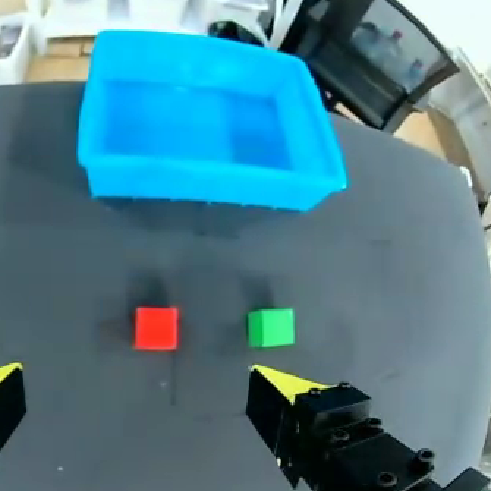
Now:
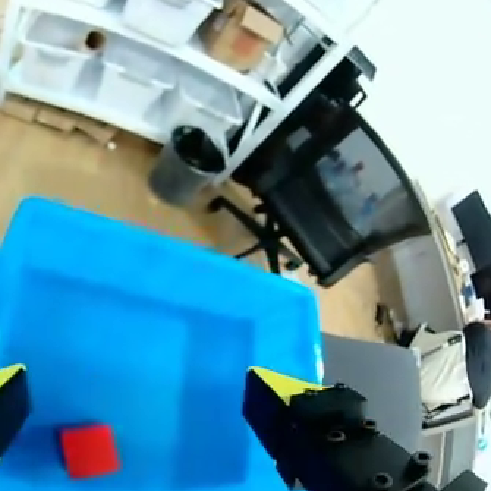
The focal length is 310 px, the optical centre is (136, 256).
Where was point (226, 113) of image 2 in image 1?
[251, 3]
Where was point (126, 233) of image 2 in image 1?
[162, 39]
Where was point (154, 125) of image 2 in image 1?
[191, 27]
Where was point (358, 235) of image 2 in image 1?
[403, 89]
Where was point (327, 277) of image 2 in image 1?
[383, 129]
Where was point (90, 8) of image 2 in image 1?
out of view
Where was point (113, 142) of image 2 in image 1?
hidden
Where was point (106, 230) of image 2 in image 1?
[150, 39]
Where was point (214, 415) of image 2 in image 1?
[261, 156]
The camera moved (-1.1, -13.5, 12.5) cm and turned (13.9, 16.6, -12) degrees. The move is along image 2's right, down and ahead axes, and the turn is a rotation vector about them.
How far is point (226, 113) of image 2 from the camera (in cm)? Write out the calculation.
In image 1: (251, 3)
Lens distortion: too large to triangulate
Depth ~ 117.2 cm
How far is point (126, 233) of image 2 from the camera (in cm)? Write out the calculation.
In image 1: (162, 39)
Lens distortion: too large to triangulate
Depth ~ 17.5 cm
